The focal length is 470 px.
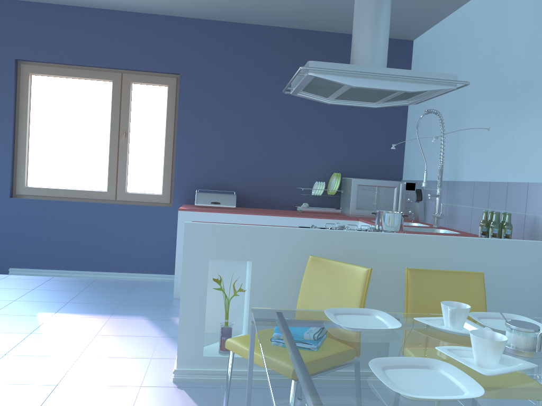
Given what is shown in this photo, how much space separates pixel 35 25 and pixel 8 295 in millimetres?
2402

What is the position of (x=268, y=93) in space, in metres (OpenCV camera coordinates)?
(-0.03, -1.05, 4.51)

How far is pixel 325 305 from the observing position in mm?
2049

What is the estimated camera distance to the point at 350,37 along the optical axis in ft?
15.0

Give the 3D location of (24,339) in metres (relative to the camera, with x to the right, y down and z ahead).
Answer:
(-1.46, 0.81, 2.77)

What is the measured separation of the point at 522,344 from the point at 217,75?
3717mm

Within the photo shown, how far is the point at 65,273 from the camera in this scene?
4390mm

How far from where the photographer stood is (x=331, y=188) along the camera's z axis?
450cm

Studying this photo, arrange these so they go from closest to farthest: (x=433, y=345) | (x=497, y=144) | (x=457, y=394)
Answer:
(x=457, y=394) → (x=433, y=345) → (x=497, y=144)

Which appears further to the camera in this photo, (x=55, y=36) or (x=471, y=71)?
(x=55, y=36)

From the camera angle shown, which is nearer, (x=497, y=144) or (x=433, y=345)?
(x=433, y=345)

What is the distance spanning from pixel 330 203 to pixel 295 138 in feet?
2.39

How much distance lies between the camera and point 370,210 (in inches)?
169

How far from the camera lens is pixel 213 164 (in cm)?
449

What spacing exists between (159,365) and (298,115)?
280 cm

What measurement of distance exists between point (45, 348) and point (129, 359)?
509mm

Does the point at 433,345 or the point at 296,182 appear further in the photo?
the point at 296,182

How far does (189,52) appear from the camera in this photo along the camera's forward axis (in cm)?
441

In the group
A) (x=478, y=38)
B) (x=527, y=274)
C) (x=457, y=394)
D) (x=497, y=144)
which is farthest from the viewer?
(x=478, y=38)

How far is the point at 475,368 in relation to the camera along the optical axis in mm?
1146

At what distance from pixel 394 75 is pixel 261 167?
2.32 metres

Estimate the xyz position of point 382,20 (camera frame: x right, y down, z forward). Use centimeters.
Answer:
(62, -101, 259)

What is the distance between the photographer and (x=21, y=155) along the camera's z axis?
4341 mm
